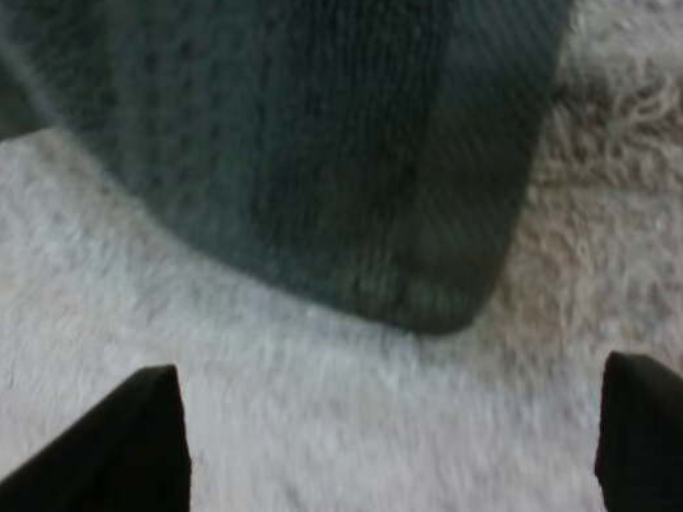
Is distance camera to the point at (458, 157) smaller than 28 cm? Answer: yes
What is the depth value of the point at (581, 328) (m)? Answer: 0.151 m
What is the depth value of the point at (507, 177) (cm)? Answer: 14.7 cm
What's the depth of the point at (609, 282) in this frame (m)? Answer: 0.146 m
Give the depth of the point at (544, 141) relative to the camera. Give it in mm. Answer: 144 mm
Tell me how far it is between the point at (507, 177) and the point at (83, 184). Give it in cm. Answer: 11.9 cm
